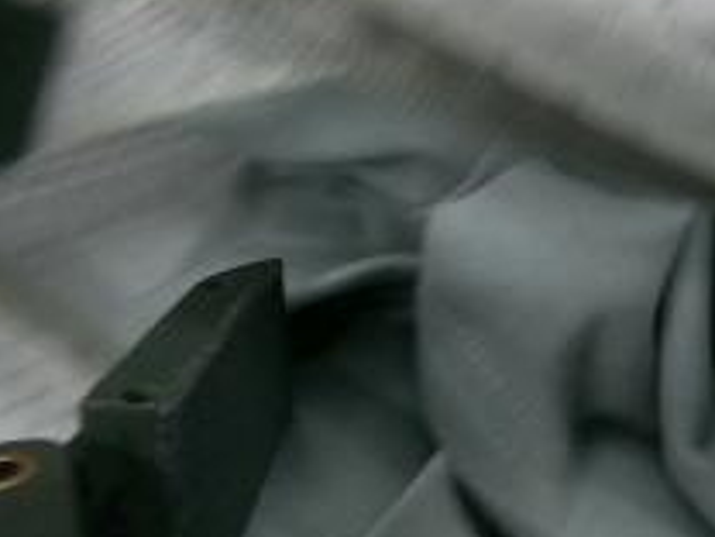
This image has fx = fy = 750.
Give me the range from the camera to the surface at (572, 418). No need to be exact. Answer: 8 cm.
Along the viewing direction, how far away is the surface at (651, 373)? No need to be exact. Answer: 8 cm.
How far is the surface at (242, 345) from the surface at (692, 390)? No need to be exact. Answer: 5 cm.
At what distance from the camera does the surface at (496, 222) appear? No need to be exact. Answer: 8 cm.
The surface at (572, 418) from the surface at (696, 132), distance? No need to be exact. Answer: 4 cm.
